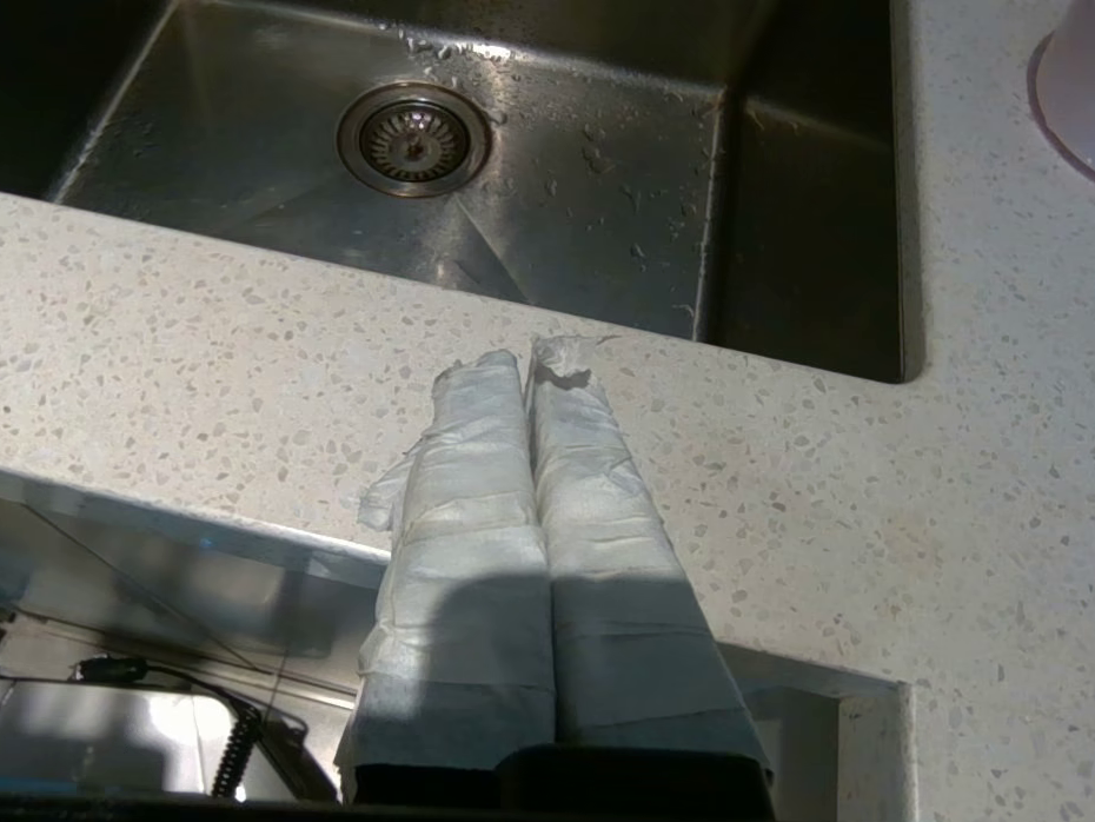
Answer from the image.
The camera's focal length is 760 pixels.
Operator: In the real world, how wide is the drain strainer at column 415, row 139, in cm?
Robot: 11.8
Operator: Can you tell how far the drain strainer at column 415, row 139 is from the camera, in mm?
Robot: 593
